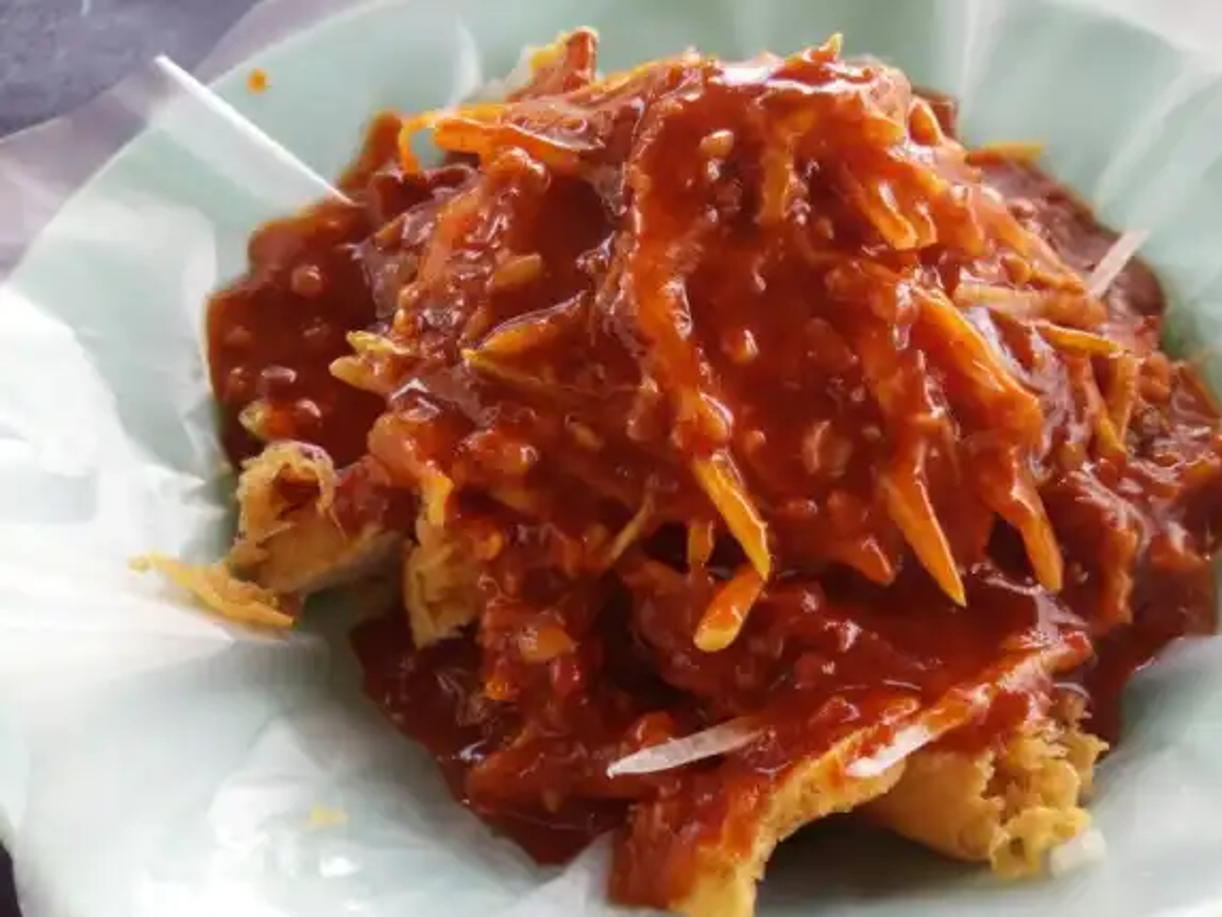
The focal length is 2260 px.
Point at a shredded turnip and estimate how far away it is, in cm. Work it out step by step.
Position in the image: (687, 749)
Edge pixels: (606, 773), (762, 730)
Size in pixels = sqrt((762 - 606)^2 + (773 - 730)^2) = 162 px
Physical size ≈ 2.3 cm
Depth = focal length * physical size / size in pixels = 2260 * 2.3 / 162 = 32.1 cm
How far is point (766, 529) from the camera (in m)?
0.325
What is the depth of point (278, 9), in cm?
41.5
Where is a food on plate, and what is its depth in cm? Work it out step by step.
Position in the image: (726, 465)
Edge pixels: (214, 329), (1212, 593)
Size in pixels = sqrt((1212 - 214)^2 + (593 - 329)^2) = 1032 px
Physical size ≈ 15.2 cm
Depth = focal length * physical size / size in pixels = 2260 * 15.2 / 1032 = 33.3 cm
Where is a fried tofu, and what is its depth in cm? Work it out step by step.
Position in the image: (738, 841)
Edge pixels: (621, 901), (903, 766)
Size in pixels = sqrt((903 - 621)^2 + (901 - 766)^2) = 313 px
Physical size ≈ 4.4 cm
Depth = focal length * physical size / size in pixels = 2260 * 4.4 / 313 = 31.8 cm
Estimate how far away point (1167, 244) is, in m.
0.402
